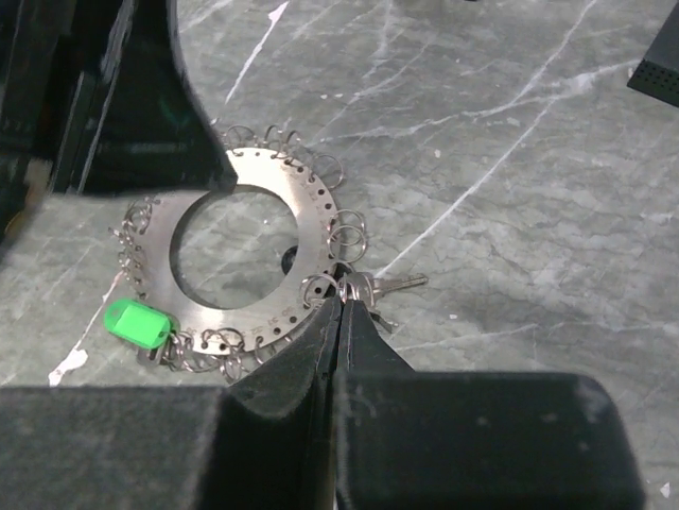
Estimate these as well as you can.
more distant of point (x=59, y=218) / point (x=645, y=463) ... Point (x=59, y=218)
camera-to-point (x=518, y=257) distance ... 269 mm
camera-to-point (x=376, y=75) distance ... 328 mm
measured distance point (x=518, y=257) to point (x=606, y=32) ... 177 mm
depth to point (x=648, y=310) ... 246 mm
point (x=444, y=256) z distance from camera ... 278 mm
